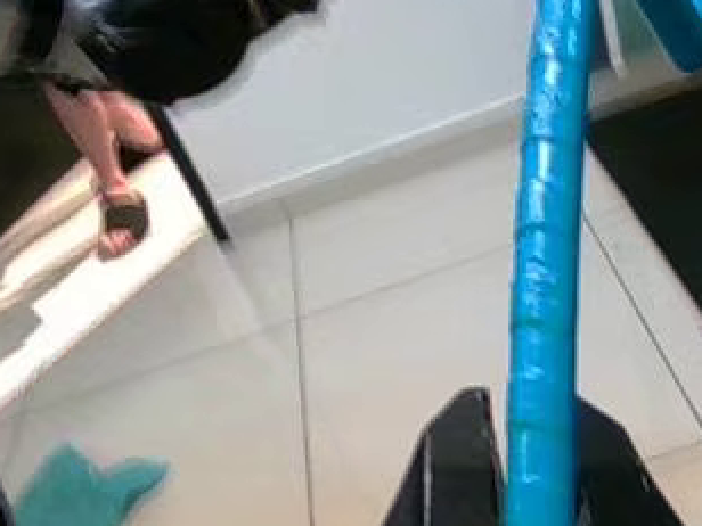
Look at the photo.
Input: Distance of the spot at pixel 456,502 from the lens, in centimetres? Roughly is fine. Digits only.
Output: 8
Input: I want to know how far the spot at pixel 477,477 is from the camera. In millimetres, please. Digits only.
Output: 80
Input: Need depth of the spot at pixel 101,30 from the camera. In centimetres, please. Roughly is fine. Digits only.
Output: 34
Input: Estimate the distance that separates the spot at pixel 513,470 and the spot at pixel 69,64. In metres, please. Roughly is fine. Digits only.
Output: 0.31
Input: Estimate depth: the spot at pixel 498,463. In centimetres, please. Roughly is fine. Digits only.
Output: 8
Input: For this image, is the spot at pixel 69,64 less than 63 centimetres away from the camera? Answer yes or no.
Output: yes
